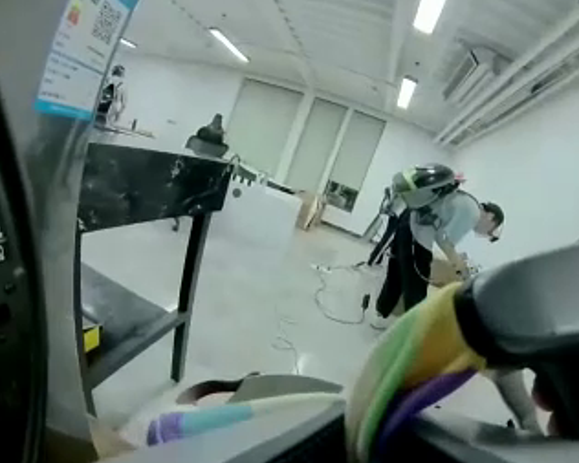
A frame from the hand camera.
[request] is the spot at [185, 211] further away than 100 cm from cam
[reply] nope
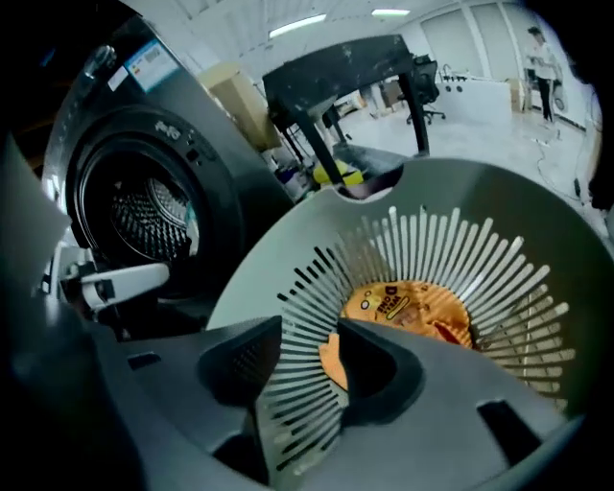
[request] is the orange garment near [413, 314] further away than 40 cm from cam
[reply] nope
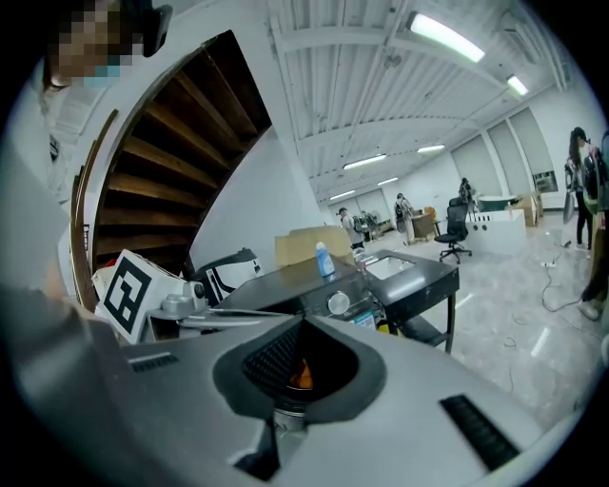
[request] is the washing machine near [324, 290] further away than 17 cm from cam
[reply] yep
